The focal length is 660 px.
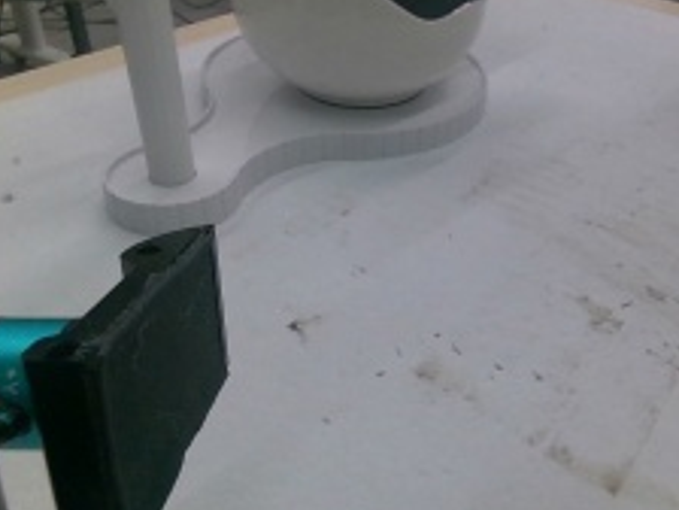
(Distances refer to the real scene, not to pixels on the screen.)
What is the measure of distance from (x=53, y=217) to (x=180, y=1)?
7.357ft

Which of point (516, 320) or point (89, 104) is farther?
point (89, 104)

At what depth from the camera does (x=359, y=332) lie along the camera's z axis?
0.239 meters

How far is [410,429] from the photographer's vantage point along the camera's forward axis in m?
0.204

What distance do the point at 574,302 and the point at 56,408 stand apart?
217 mm

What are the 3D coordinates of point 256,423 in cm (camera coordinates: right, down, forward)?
(-2.5, 5.2, 20.5)

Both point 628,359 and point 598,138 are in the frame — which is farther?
point 598,138

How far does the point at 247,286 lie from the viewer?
0.258 metres

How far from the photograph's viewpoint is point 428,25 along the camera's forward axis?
0.307m

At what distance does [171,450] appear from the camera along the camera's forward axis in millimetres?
91

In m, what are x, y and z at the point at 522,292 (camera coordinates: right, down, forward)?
(0.074, 0.015, 0.258)

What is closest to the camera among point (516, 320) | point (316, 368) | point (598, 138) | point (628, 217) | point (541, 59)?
point (316, 368)

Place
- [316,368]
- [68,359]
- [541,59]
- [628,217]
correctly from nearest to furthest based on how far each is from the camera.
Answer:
1. [68,359]
2. [316,368]
3. [628,217]
4. [541,59]

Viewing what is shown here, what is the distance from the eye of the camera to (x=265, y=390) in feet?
0.710

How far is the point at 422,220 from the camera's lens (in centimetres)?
29.8

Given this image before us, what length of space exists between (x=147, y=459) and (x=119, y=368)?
0.043 ft

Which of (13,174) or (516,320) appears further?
(13,174)

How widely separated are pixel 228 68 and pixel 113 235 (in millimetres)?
158

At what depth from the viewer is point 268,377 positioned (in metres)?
0.220

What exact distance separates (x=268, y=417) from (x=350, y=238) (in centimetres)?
10.1

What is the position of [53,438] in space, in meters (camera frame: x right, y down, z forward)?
(-0.032, 0.021, 0.077)

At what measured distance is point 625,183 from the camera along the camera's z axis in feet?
1.083

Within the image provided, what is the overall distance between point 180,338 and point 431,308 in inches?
6.49
